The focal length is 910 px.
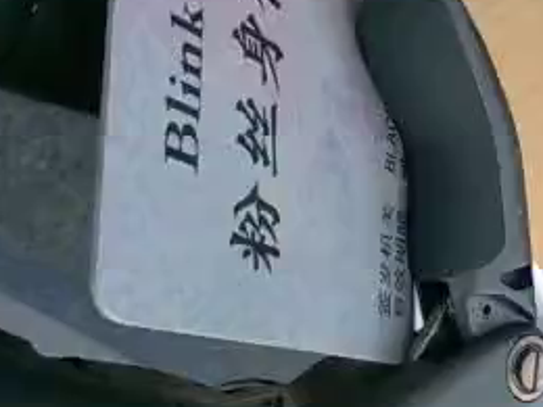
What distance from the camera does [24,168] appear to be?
1.374 m

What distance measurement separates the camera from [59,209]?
1.437 metres

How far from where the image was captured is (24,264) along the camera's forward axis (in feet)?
5.025

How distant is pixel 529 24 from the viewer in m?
0.247

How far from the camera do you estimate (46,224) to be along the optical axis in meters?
1.458
